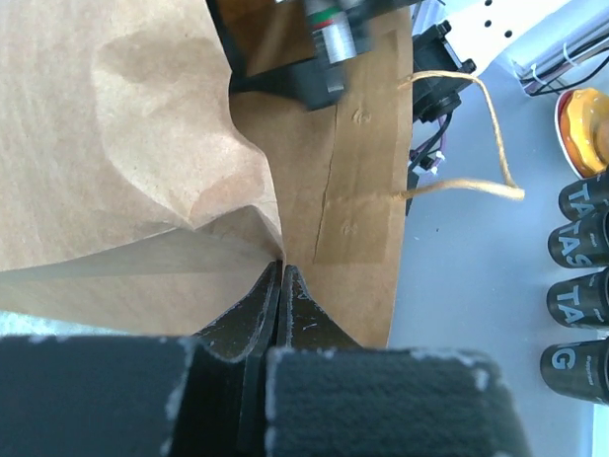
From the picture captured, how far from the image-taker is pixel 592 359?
464 mm

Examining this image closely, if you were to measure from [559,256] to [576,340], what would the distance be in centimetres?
12.3

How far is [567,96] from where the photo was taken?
2.210ft

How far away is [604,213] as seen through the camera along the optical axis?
1.757ft

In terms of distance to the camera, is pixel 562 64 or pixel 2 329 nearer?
pixel 2 329

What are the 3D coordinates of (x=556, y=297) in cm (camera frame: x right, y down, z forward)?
(36.1, 9.9, 55.2)

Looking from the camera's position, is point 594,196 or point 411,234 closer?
point 411,234

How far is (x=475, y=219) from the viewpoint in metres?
0.557

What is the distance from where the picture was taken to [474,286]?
52.5 centimetres

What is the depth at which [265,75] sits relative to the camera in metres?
0.212

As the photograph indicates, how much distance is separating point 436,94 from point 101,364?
0.433 m

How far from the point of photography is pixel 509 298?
1.789ft

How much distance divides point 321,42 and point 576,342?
1.790ft

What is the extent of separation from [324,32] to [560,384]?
1.821 ft

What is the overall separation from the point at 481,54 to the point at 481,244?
0.270 m

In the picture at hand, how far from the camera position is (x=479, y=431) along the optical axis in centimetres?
2.9

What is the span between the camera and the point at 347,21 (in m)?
0.158

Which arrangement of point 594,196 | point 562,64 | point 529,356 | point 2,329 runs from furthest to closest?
1. point 562,64
2. point 594,196
3. point 529,356
4. point 2,329

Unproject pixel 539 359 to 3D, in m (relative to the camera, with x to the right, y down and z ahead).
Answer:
(0.328, 0.183, 0.537)

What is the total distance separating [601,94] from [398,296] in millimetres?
586

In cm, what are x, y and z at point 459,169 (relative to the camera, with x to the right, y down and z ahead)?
(22.9, -8.8, 57.1)

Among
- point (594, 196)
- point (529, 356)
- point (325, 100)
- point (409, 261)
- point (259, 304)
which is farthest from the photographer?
point (594, 196)

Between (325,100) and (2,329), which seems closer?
(325,100)
